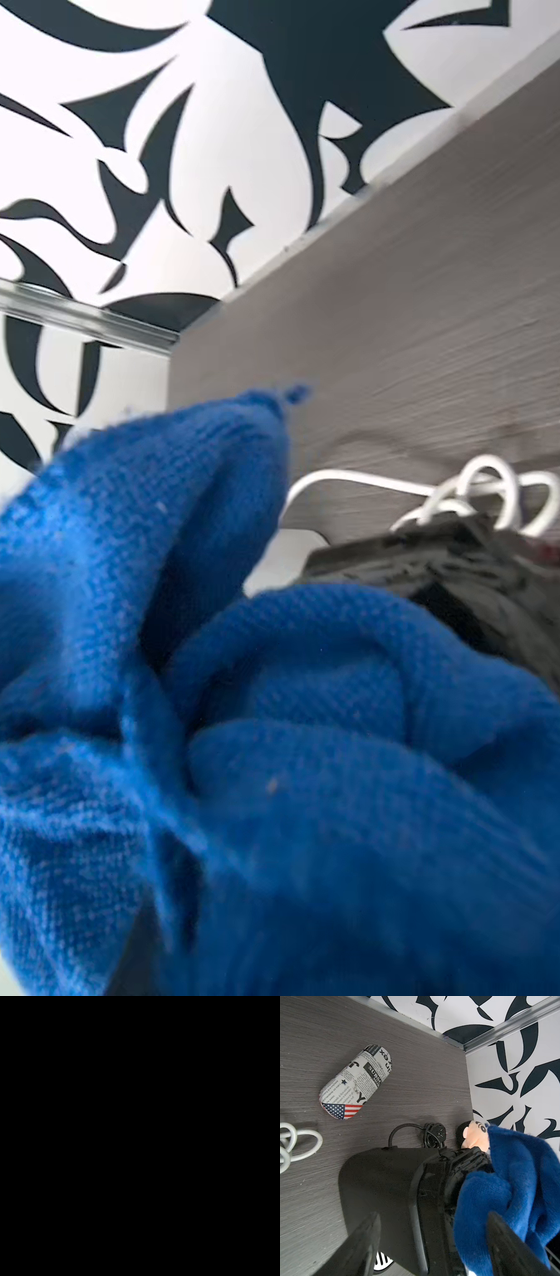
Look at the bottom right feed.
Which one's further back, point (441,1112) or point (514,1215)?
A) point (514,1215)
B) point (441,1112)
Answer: B
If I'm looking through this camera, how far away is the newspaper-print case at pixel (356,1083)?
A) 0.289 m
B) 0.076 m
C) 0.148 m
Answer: A
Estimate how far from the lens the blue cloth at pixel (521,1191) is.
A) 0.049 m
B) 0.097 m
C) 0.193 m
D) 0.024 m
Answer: B
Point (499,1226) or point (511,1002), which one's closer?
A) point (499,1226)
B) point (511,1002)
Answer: A
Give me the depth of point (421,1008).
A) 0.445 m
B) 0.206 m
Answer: A
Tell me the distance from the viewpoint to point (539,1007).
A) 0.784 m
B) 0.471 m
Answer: B
